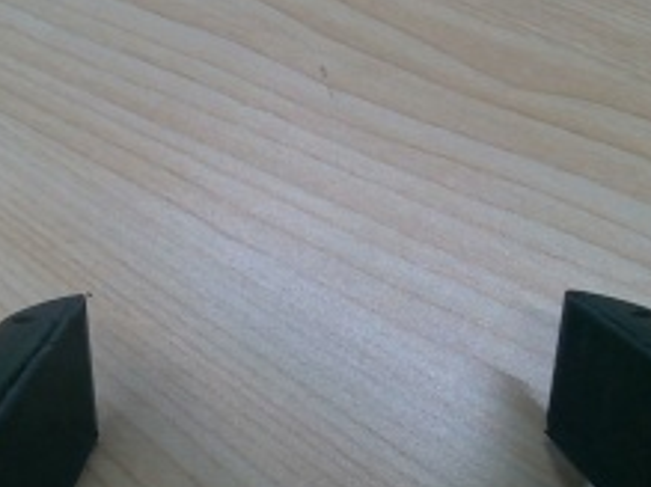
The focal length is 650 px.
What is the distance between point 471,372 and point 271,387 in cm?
3.4

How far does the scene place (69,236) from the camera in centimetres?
11.8

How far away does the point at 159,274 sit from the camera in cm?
11.5

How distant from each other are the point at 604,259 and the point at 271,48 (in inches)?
3.32

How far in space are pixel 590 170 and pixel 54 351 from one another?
0.110m

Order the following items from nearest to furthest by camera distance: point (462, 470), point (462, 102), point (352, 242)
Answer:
point (462, 470), point (352, 242), point (462, 102)

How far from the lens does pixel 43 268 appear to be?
11.3 centimetres

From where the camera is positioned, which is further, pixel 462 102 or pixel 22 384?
pixel 462 102

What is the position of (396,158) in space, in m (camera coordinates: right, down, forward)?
(0.014, -0.017, 0.135)

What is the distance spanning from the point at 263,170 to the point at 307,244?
0.065 ft

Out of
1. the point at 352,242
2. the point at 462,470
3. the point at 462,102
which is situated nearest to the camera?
the point at 462,470

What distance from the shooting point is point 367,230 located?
0.409 feet

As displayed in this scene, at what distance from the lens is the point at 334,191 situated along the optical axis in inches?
5.10

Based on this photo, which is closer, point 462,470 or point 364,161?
point 462,470

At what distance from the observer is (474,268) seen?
12.2 centimetres

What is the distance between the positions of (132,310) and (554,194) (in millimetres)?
84

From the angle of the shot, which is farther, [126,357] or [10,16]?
[10,16]

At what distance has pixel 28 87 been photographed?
0.139m

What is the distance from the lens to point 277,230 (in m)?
0.123

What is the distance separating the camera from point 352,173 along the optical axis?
0.434 feet

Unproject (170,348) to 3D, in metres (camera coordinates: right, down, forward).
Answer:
(-0.026, 0.018, 0.107)

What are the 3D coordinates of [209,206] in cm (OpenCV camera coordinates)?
(-2.3, -0.7, 12.5)

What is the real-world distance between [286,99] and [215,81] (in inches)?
0.66
